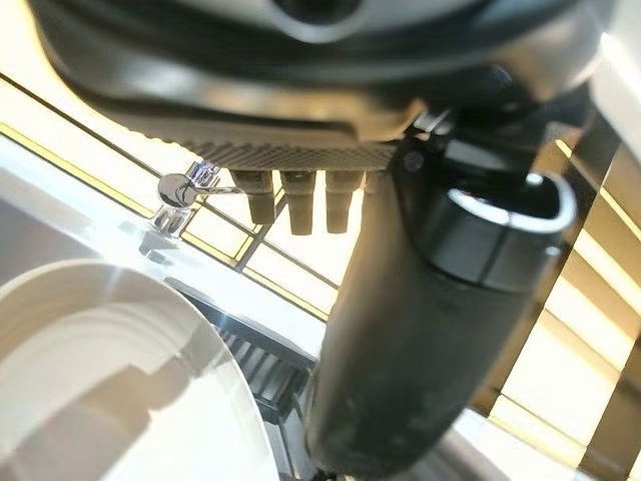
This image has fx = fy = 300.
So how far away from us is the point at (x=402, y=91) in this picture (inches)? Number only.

1.9

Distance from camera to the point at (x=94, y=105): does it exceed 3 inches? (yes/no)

no

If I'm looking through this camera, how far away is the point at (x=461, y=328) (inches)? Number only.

2.2

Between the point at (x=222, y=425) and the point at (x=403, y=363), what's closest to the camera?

point at (x=403, y=363)

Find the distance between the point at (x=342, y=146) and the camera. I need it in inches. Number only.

2.6

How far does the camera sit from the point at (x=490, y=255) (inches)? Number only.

1.9

